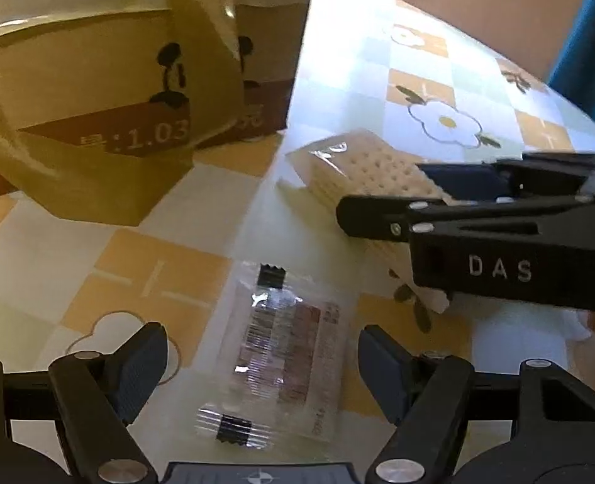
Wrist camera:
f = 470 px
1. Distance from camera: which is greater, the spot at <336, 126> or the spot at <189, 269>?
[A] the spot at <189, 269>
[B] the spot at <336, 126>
[B] the spot at <336, 126>
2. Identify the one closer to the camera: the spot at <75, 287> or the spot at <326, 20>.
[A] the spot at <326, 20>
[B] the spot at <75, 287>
[B] the spot at <75, 287>
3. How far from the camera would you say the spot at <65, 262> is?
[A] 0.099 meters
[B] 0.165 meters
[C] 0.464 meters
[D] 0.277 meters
[B] 0.165 meters
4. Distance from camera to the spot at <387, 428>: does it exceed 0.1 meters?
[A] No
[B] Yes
[B] Yes
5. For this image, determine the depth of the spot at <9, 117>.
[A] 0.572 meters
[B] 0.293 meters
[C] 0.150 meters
[C] 0.150 meters
